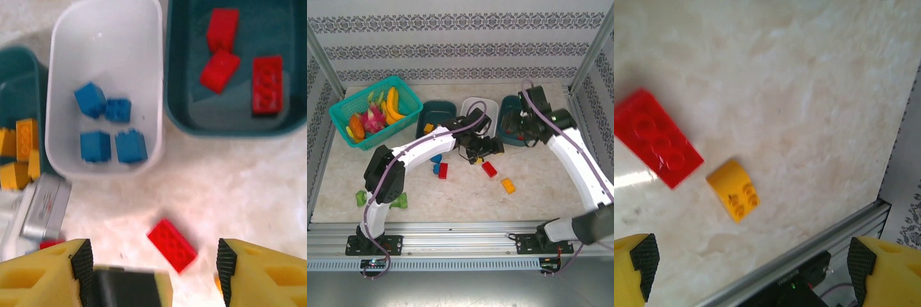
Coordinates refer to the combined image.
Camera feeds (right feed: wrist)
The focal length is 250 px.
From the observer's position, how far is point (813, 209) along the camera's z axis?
36.2 cm

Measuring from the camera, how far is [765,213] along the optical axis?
293 mm

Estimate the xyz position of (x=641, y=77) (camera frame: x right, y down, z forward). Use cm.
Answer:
(-8.1, -4.9, 15.6)

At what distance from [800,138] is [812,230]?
0.17m

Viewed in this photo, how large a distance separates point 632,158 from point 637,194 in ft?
0.10

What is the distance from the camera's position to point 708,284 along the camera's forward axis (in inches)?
10.82

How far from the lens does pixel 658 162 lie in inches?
6.36

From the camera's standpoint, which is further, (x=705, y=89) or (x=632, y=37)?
(x=705, y=89)

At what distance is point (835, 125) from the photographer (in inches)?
12.50

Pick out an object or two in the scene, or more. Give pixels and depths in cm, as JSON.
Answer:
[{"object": "yellow lego", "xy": [734, 189], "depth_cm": 22.0}, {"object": "table", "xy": [806, 96], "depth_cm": 26.4}, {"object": "red lego", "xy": [653, 138], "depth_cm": 15.3}]

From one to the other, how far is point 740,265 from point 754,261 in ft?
0.08

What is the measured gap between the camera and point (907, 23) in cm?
33.6

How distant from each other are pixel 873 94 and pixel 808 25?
16.3 cm

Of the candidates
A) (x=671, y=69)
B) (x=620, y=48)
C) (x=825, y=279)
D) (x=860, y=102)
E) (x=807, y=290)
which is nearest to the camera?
(x=620, y=48)

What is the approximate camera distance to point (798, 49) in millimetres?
233

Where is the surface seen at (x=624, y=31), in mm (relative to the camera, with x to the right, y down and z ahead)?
(-83, -72, 142)

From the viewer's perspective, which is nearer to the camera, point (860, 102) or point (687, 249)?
point (687, 249)

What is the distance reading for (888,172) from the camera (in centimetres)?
56.1
